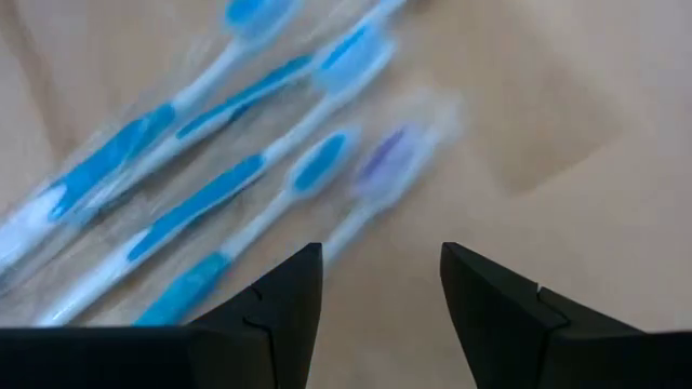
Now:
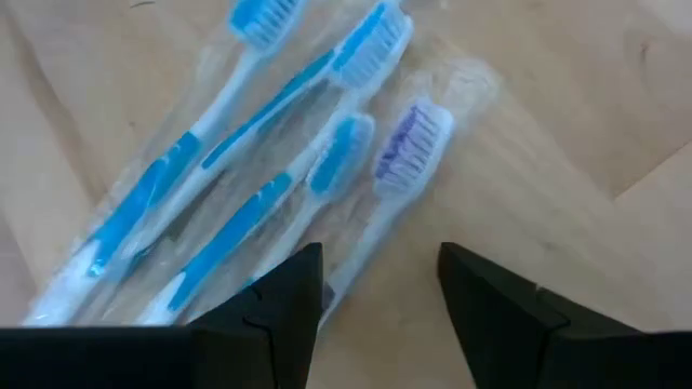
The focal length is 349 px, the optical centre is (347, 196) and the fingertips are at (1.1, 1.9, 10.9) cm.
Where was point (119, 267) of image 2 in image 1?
[85, 213]
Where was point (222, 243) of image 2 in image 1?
[189, 207]
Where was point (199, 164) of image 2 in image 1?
[174, 133]
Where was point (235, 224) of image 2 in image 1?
[206, 191]
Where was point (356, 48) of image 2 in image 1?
[340, 55]
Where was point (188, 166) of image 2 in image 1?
[163, 133]
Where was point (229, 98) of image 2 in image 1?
[210, 80]
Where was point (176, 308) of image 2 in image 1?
[135, 259]
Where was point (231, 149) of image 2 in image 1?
[207, 125]
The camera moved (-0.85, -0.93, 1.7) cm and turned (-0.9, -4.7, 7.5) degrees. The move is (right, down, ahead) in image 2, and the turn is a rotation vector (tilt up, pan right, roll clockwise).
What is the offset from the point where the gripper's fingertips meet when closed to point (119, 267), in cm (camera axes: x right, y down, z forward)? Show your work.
In image 1: (85, 213)
Lens distortion: small
Without the rotation = (85, 213) rotated by (0.9, 4.7, -7.5) degrees = (131, 237)
Disparity in y = 237 − 267 = -30 px
Pixels from centre = 237 − 196 = 41 px
Depth = (focal length × move down − pixels from centre × move ahead) / disparity = (349 × (-0.93) − 41 × 1.7) / (-30) = (-324.57 − 69.7) / (-30) = -394.27 / (-30) = 13.1 cm
Right of the camera = (x − centre x) × depth / focal length = (119 − 347) × 13.1 / 349 = -8.6 cm
Down from the camera = (y − centre y) × depth / focal length = (267 − 196) × 13.1 / 349 = 2.7 cm
Offset = (right, down, depth) − fingertips = (-8.6, 2.7, 13.1) − (1.1, 1.9, 10.9) = (-9.7, 0.8, 2.2) cm
Would closing now pinch that exact spot? no
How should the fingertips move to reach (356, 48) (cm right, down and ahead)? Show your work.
In image 1: (340, 55)
Lens distortion: small
Without the rotation = (340, 55) rotated by (0.9, 4.7, -7.5) degrees = (350, 49)
Disparity in x = 350 − 356 = -6 px, too small to triangulate
Estimated depth ≈ 11.9 cm
Right of the camera = (x − centre x) × depth / focal length = (356 − 347) × 11.9 / 349 = 0.3 cm
Down from the camera = (y − centre y) × depth / focal length = (48 − 196) × 11.9 / 349 = -5.0 cm
Offset = (right, down, depth) − fingertips = (0.3, -5.0, 11.9) − (1.1, 1.9, 10.9) = (-0.8, -6.9, 1.0) cm
Would closing now pinch that exact spot? no
